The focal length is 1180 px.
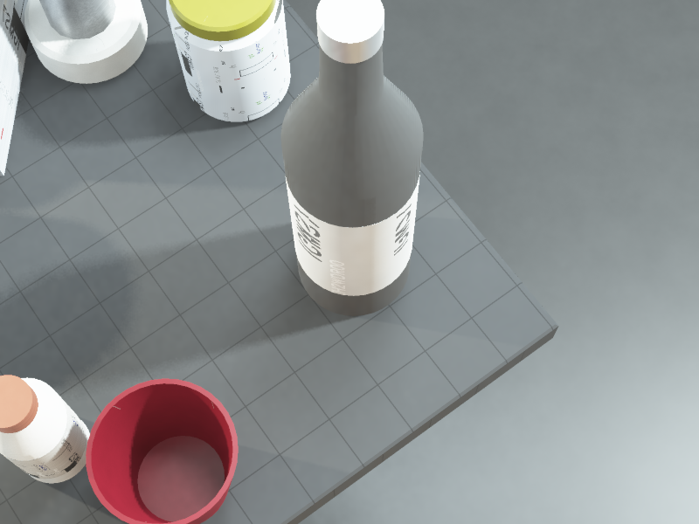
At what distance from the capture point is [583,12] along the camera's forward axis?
1.846 m

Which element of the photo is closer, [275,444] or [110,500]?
[110,500]

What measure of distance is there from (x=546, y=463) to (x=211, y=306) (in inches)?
35.63

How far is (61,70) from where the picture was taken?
2.750ft

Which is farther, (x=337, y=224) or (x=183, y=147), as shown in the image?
(x=183, y=147)

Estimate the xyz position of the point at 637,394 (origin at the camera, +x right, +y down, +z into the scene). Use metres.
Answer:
(0.395, 0.182, 1.621)

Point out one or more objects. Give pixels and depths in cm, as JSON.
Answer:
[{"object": "bottle", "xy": [40, 430], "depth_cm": 66.9}]

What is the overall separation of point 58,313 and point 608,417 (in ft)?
3.284

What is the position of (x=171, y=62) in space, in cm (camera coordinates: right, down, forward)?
(-13.0, -14.6, 86.0)

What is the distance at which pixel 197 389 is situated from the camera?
2.252 ft

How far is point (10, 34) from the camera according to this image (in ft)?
2.705

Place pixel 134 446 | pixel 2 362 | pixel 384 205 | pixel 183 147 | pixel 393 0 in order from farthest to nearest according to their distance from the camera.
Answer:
pixel 393 0, pixel 183 147, pixel 2 362, pixel 134 446, pixel 384 205

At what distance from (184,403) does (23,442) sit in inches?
3.83

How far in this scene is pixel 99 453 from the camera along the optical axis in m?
0.685

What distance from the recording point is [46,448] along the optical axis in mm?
680

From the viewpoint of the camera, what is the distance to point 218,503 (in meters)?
0.680

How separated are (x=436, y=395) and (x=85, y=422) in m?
0.228

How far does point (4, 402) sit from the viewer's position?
2.133 feet
